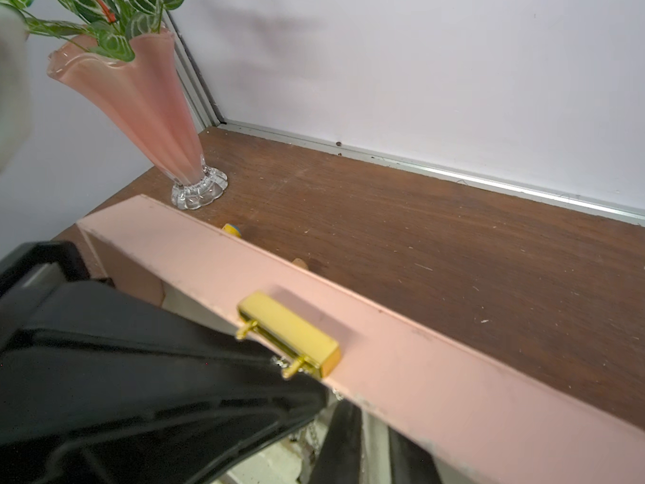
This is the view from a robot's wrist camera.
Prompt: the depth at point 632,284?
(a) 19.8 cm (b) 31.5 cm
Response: b

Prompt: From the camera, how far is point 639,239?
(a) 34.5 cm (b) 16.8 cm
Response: a

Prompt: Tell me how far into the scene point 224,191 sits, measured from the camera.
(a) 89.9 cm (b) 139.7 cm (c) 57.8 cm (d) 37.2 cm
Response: c

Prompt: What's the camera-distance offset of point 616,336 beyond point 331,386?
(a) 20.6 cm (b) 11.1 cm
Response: a

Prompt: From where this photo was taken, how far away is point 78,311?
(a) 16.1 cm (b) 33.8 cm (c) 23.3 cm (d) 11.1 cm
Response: d

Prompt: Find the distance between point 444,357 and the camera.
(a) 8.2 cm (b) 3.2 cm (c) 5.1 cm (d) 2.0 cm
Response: a

